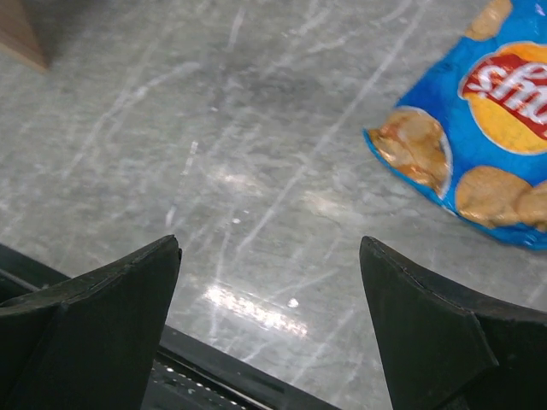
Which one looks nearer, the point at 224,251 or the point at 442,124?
the point at 442,124

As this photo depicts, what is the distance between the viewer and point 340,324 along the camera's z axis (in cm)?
31.4

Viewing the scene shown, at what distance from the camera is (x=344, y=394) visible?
301 millimetres

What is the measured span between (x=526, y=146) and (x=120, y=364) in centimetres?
31.9

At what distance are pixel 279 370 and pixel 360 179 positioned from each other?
0.202m

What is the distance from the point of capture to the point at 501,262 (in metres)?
0.281

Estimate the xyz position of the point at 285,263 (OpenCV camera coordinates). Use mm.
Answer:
(5, 61, 342)

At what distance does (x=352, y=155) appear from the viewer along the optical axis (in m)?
0.341

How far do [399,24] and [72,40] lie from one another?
1.607ft

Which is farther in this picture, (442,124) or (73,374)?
(442,124)

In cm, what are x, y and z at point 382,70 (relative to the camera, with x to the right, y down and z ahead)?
(10.7, -13.9, 34.8)

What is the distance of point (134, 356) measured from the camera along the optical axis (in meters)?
0.104

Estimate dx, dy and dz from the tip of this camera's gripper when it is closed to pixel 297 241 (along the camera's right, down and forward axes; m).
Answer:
(0.022, 0.020, 0.193)

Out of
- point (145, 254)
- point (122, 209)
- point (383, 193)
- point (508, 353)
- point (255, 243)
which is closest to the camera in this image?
point (508, 353)

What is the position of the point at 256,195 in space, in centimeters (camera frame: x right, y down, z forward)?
(-2.5, -0.9, 36.7)

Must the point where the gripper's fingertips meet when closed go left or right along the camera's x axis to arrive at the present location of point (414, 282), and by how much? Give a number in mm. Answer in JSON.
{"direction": "right", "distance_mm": 42}

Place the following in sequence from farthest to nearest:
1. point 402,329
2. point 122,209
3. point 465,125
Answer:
point 122,209 → point 465,125 → point 402,329

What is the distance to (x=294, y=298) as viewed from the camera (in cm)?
33.2

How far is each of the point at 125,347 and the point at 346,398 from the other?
0.264 meters

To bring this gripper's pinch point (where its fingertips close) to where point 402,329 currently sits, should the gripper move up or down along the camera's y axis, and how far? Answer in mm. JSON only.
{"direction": "down", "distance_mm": 17}

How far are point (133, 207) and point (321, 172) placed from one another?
24.0cm

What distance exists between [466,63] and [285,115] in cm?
18.0

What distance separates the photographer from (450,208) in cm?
28.4

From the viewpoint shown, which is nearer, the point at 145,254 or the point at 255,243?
the point at 145,254

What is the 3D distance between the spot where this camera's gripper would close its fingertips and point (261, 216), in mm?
211

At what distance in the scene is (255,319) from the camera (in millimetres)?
341

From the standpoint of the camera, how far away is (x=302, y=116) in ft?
1.206
